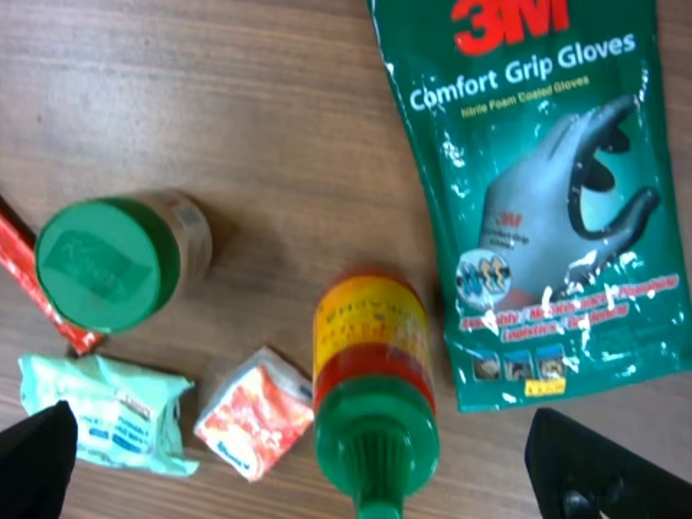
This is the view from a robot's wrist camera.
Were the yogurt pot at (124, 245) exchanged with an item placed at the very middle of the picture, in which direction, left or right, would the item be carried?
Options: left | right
left
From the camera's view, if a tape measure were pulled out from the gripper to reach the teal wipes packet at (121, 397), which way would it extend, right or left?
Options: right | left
left
